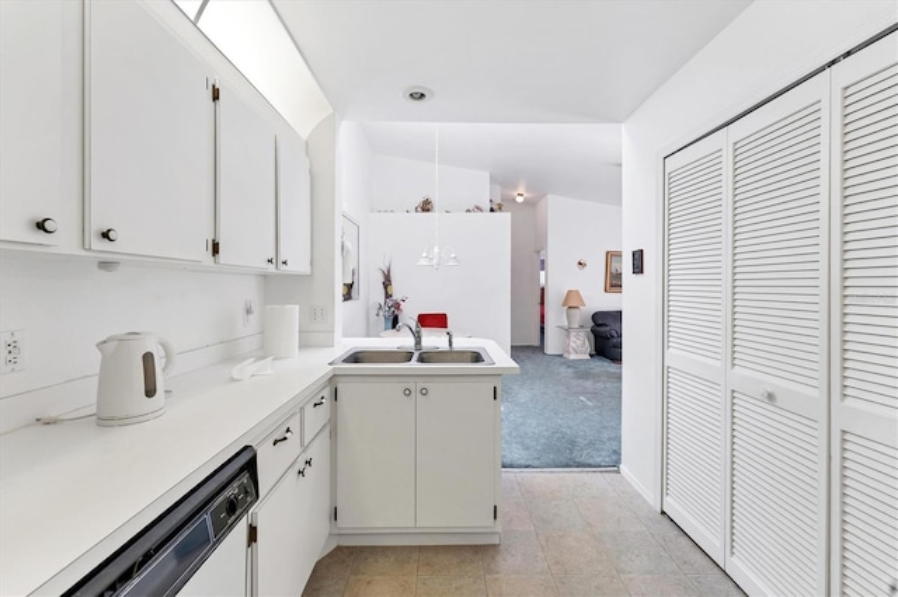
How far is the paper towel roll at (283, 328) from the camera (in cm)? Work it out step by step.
Endpoints: (280, 304), (280, 359)
Physical size ≈ 29.6 cm
Apparent size = 359 - 304 = 55 px
Focal length ≈ 390 px
Distance = focal length · physical size / apparent size = 390 · 29.6 / 55 = 209.9 cm
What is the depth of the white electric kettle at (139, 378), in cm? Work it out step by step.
Endpoints: (134, 331), (134, 423)
Physical size ≈ 26.4 cm
Apparent size = 423 - 331 = 92 px
Distance = focal length · physical size / apparent size = 390 · 26.4 / 92 = 111.9 cm
